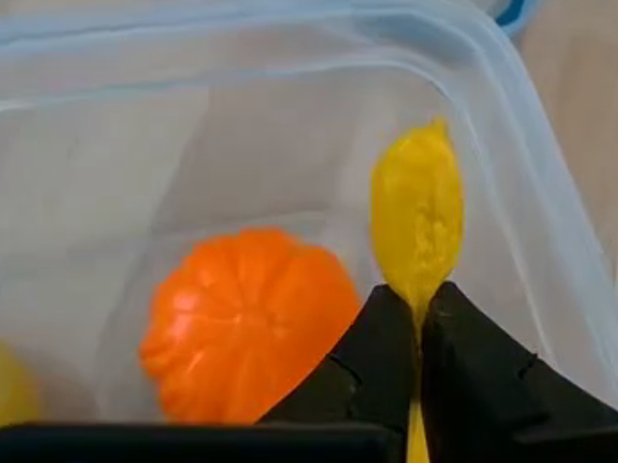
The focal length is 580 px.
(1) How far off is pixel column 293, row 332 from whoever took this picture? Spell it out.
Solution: One hundred twenty-five millimetres.
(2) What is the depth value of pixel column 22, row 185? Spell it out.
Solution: One hundred sixty-nine millimetres.
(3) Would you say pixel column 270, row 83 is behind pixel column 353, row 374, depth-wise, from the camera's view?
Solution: Yes.
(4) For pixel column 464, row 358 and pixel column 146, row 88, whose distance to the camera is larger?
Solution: Pixel column 146, row 88.
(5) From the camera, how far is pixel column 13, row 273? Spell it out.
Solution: One hundred sixty-one millimetres.
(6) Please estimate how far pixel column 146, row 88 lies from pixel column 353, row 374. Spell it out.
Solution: One hundred forty millimetres.
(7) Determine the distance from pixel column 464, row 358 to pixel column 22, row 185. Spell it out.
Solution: One hundred forty-one millimetres.
